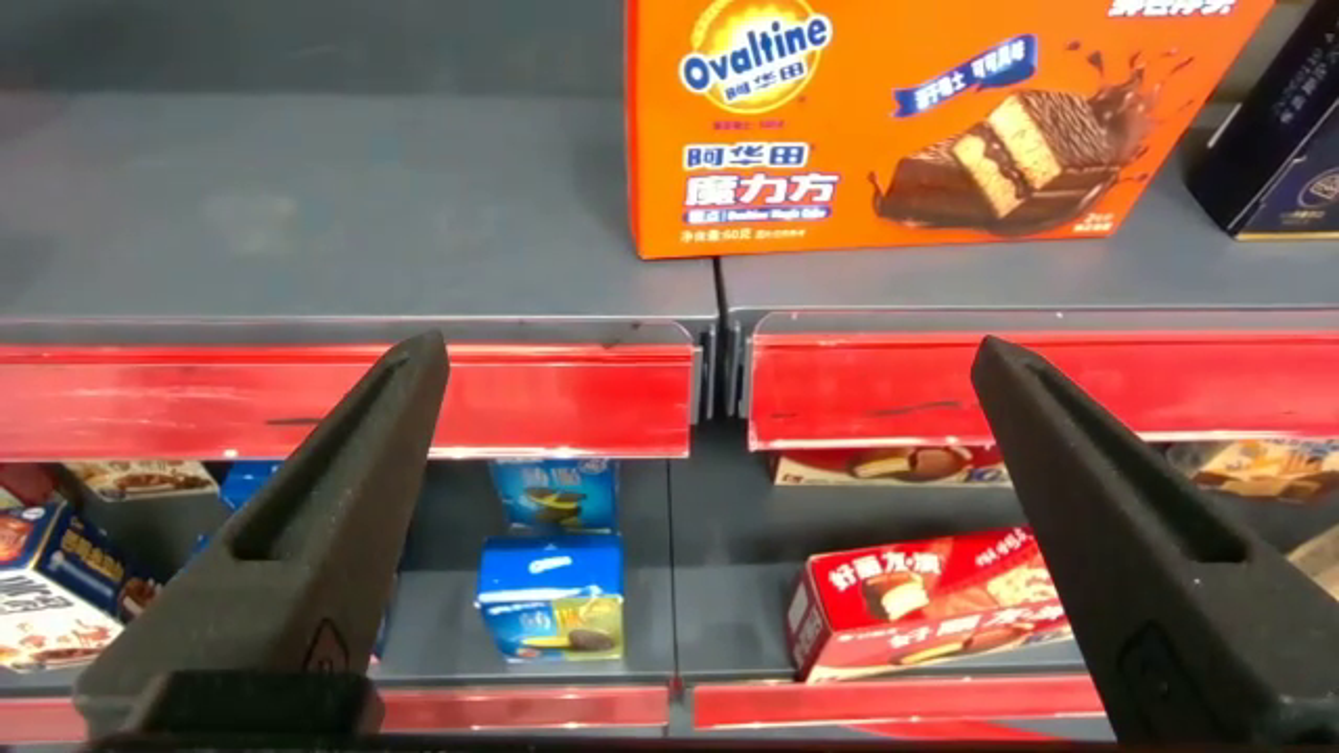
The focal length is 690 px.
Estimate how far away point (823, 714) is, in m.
0.54
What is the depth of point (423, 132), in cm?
28.7
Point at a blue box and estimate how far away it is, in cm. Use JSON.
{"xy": [551, 578], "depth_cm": 45.1}
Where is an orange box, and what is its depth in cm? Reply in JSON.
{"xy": [848, 124], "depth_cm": 20.5}
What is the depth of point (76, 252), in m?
0.24
